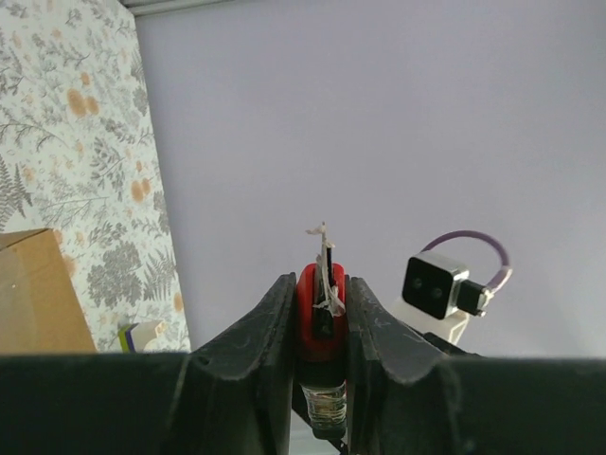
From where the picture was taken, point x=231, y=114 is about 858 mm away.
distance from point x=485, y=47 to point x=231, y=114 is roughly 534 mm
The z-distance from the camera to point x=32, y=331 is 249 mm.
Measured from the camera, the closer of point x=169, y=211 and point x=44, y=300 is point x=44, y=300.
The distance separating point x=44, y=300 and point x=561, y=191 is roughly 887 mm.
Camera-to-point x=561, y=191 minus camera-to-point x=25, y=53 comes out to 283 mm.
